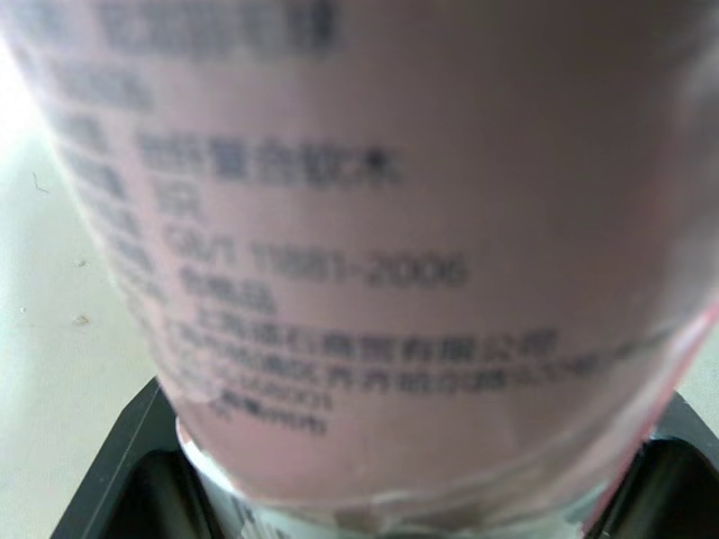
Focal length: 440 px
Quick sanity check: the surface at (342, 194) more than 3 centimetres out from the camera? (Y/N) Y
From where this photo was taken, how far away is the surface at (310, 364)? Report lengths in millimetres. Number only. 68
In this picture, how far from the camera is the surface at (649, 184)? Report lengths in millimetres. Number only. 65
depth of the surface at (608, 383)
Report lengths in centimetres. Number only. 7.1
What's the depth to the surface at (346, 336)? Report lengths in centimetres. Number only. 6.5
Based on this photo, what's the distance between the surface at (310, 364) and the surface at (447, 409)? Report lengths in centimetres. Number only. 2.2
